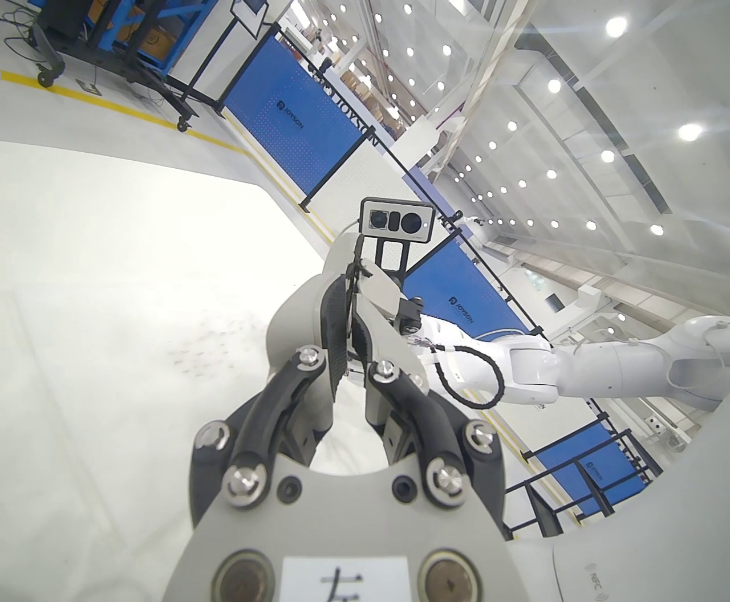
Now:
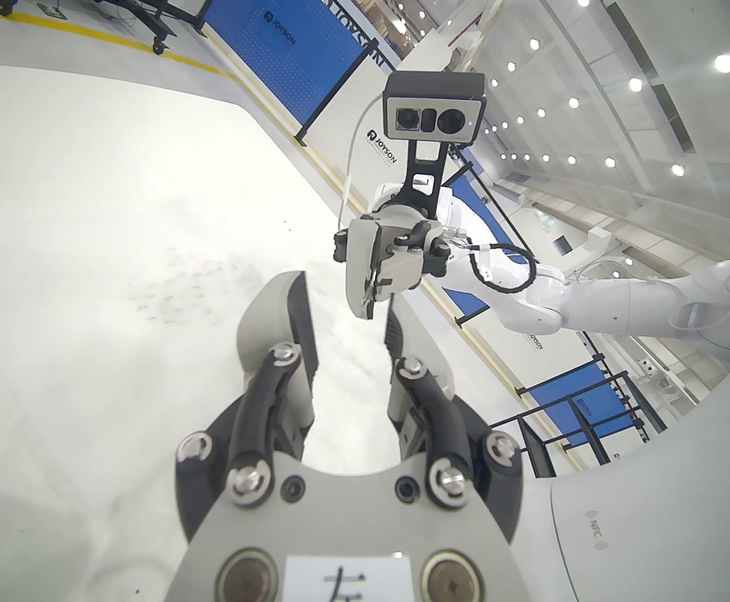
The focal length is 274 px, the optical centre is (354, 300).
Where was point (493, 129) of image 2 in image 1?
[479, 197]
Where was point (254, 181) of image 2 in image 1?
[270, 250]
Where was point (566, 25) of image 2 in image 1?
[540, 109]
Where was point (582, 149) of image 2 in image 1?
[563, 214]
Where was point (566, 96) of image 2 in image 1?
[544, 169]
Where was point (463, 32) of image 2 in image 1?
[448, 118]
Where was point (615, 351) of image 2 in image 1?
[621, 410]
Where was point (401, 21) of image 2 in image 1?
[395, 109]
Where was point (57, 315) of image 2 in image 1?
[110, 366]
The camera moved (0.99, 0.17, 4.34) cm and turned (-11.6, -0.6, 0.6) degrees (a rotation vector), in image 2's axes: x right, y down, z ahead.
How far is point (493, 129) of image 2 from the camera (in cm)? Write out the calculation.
In image 1: (479, 197)
Lens distortion: small
Without the rotation = (479, 197) rotated by (11.6, 0.6, -0.6) degrees = (495, 125)
Parallax in y = 125 − 129 = -4 px, too small to triangulate
Depth ≈ 547.7 cm
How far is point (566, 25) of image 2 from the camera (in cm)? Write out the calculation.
In image 1: (540, 109)
Lens distortion: too large to triangulate
Depth ≈ 320.8 cm
